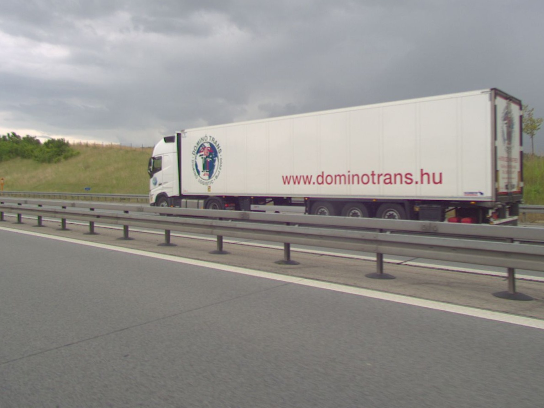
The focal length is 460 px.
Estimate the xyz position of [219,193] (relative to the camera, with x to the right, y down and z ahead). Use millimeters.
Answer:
(-2149, -449, 18896)

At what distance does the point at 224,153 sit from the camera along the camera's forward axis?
18660 mm

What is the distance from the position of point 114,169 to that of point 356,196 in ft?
159

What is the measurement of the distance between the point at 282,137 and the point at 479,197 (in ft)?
23.6

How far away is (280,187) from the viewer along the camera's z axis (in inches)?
656

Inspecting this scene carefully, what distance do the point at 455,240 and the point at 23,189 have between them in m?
68.4

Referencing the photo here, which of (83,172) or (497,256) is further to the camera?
(83,172)

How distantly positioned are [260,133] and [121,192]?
31497mm

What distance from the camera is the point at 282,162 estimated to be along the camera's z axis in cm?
1652

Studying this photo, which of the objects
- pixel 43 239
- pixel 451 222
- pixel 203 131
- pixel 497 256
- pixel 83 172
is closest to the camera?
pixel 497 256

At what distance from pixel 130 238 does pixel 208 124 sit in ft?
22.5

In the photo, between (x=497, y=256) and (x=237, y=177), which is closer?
(x=497, y=256)

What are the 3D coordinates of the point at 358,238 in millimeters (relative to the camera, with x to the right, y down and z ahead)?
(1395, 525, 7330)

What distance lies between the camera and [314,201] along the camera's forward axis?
18062 mm

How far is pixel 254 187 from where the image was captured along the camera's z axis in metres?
17.6

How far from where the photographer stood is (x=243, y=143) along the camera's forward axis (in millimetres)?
17935

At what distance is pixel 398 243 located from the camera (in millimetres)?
6876

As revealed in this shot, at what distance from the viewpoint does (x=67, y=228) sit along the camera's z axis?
17408 millimetres

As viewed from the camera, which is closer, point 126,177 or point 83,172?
point 126,177

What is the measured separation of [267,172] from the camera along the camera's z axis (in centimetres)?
1711

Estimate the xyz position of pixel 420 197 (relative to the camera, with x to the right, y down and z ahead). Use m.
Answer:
(4.26, -0.17, 12.98)

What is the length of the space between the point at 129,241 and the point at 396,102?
8.60 metres

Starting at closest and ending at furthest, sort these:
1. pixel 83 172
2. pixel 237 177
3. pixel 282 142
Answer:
pixel 282 142 < pixel 237 177 < pixel 83 172
